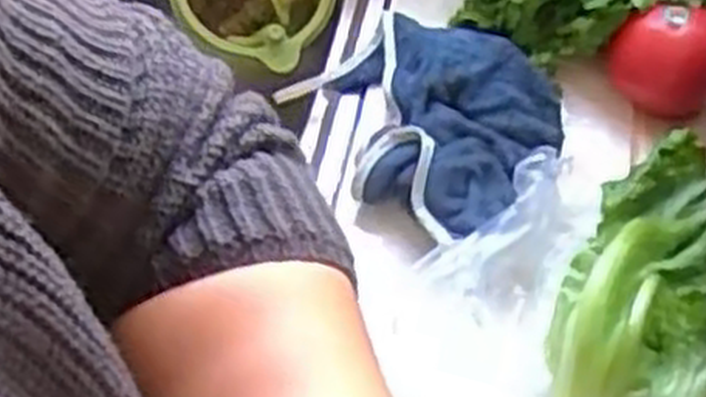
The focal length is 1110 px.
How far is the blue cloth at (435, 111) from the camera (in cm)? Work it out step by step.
Edges: (371, 38), (511, 205)
Real span ≈ 13.7 cm
Span in pixels = √((511 − 371)² + (205 − 38)²) = 218 px
Distance = focal length × real span / span in pixels = 1110 × 13.7 / 218 = 69.8 cm
